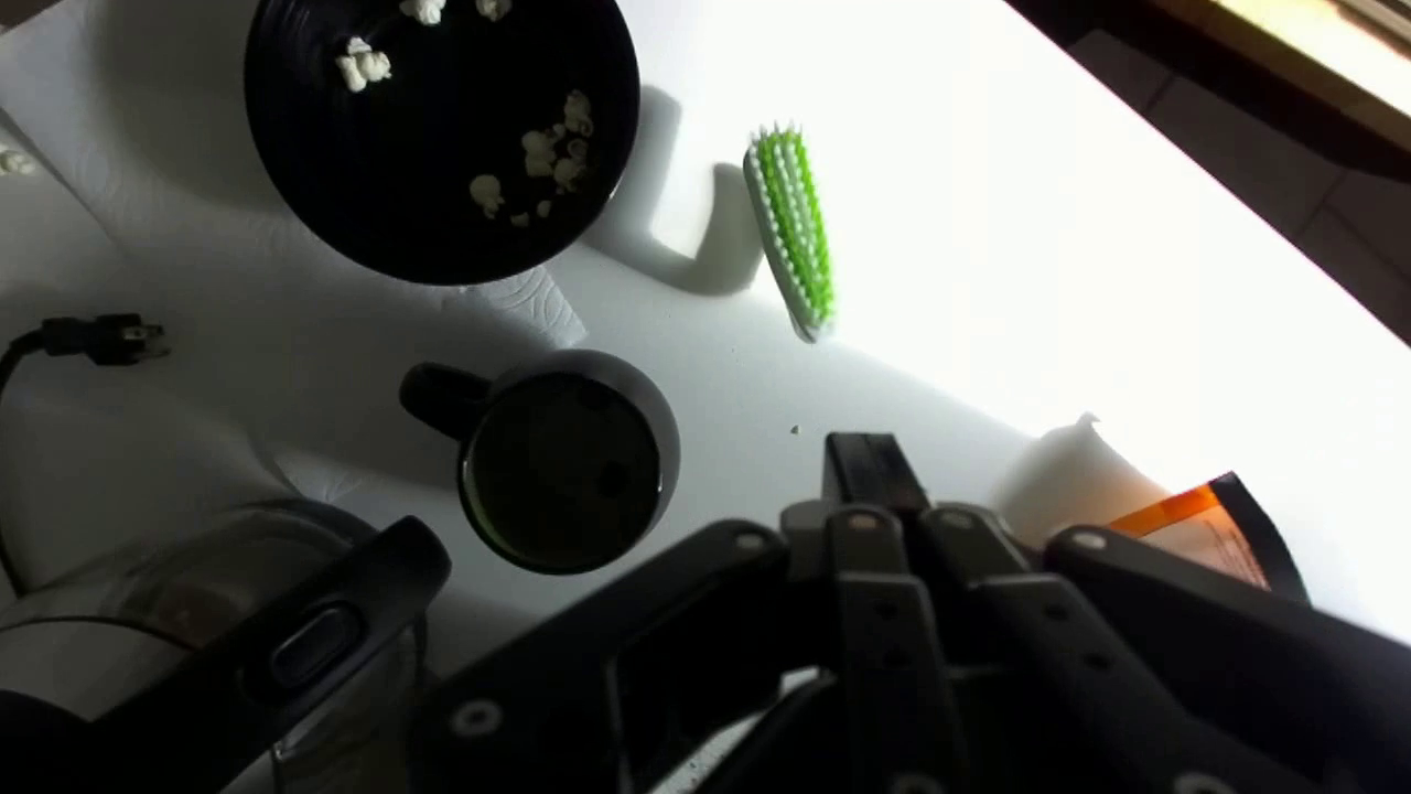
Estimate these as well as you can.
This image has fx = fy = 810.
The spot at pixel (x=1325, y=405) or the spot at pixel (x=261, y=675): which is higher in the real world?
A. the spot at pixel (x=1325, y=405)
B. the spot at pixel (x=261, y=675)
B
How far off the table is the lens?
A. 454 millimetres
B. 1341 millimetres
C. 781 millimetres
A
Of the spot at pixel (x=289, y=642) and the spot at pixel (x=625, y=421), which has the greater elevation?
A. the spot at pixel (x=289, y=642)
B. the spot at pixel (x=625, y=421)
A
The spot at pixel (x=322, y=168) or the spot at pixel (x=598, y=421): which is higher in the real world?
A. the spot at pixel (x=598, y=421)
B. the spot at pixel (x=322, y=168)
A
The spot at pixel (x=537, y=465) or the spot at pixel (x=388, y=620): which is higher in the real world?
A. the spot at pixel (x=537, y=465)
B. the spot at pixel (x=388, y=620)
B
